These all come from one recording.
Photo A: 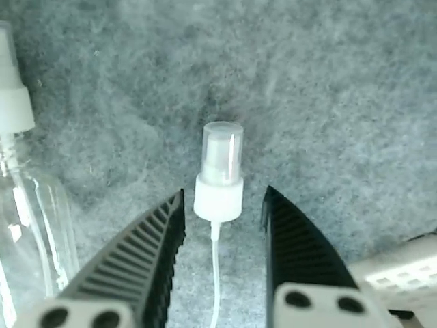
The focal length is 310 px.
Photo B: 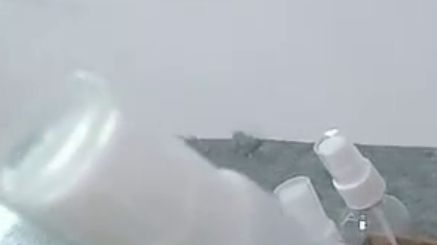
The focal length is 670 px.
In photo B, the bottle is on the right.
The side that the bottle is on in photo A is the left.
